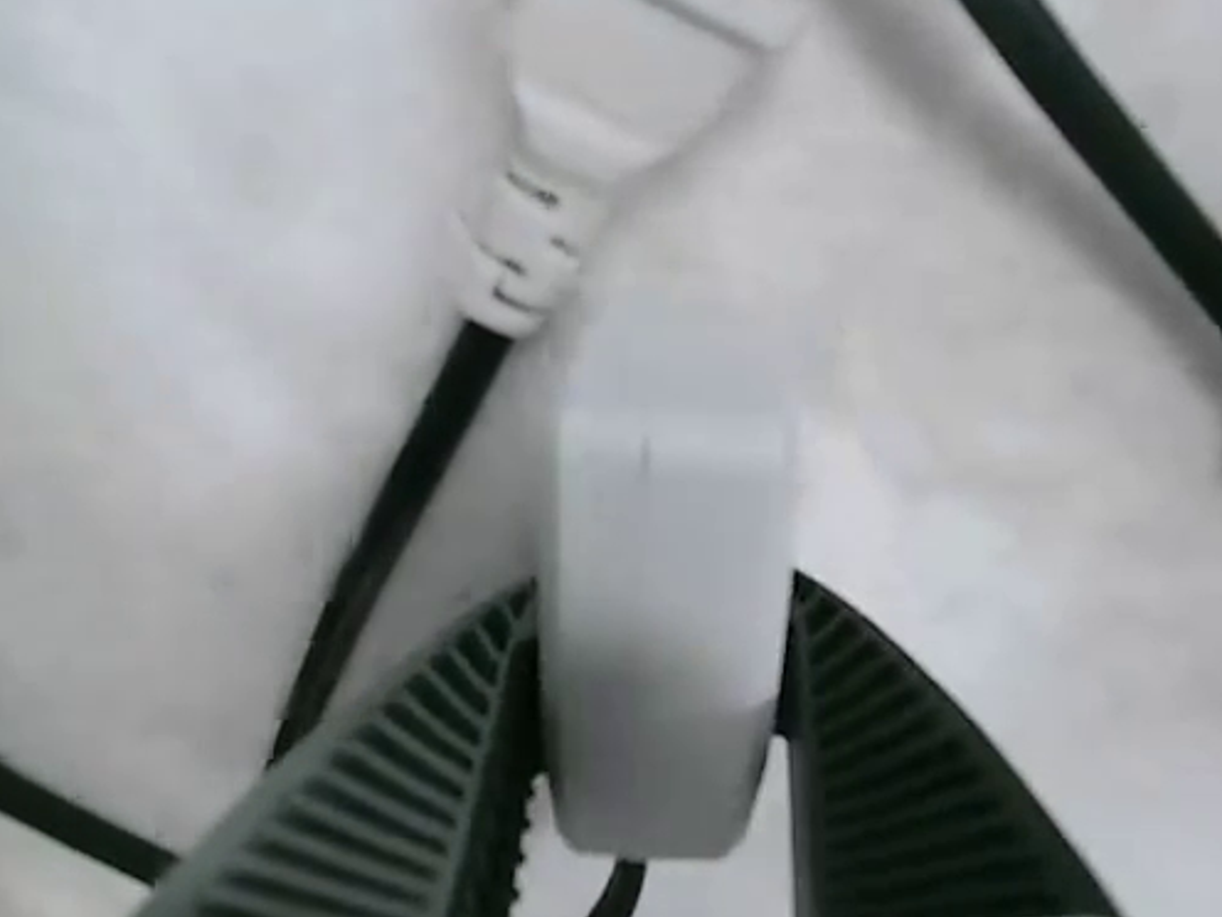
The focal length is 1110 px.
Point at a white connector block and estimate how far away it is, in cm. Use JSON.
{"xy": [671, 504], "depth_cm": 9.3}
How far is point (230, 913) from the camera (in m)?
0.079
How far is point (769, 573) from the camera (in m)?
0.095
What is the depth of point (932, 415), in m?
0.114
